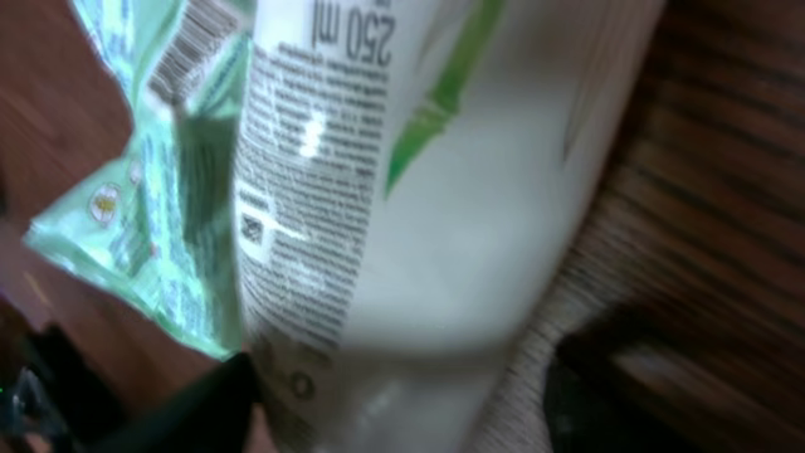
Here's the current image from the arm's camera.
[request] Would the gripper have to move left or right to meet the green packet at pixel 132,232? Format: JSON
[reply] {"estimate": "left"}
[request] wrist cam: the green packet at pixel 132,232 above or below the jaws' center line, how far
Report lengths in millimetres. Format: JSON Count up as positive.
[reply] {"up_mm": 16}
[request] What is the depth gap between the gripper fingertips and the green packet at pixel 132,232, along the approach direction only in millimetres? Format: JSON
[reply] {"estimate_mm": 42}
